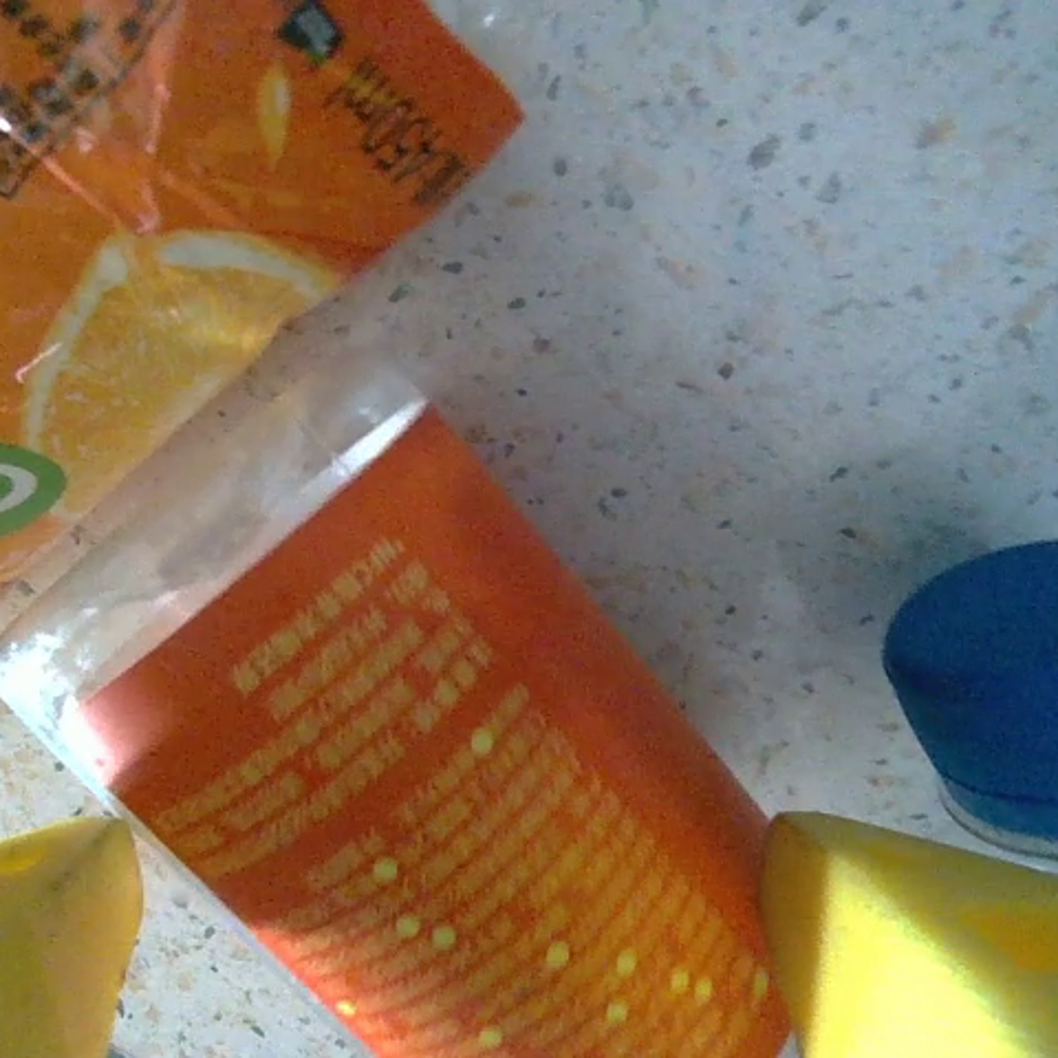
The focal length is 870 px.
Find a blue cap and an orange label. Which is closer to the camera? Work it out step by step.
Blue cap: at (1012, 651), depth ≈ 9.2 cm
Orange label: at (404, 748), depth ≈ 7.2 cm
Compare the depths: 7.2 < 9.2
Closer: orange label
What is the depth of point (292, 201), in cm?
6.8
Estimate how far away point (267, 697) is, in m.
0.07
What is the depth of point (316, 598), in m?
0.07
